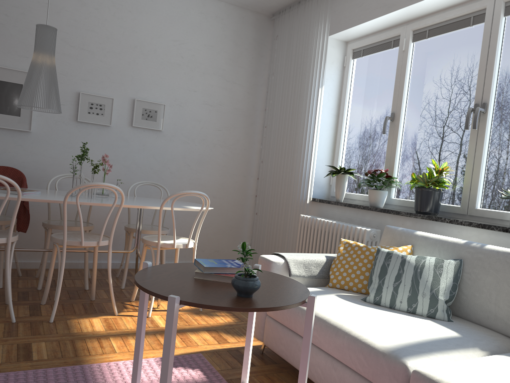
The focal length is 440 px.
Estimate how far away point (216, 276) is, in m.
1.63
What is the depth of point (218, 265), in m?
1.64
